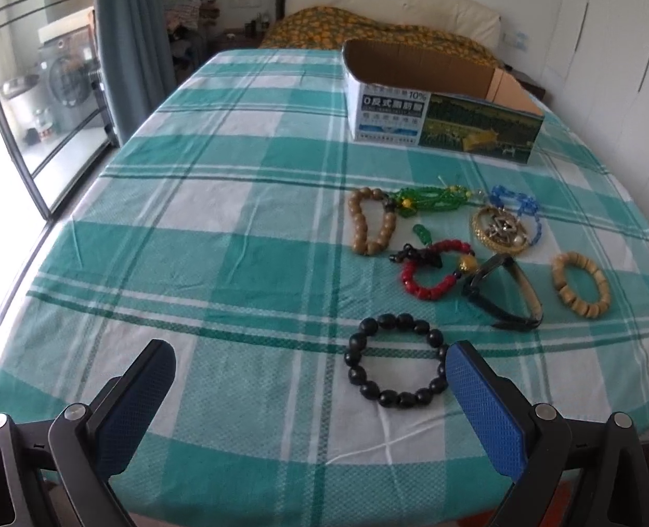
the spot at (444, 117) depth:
35 cm.
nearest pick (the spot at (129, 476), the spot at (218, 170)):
The spot at (129, 476).
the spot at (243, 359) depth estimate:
20 cm.
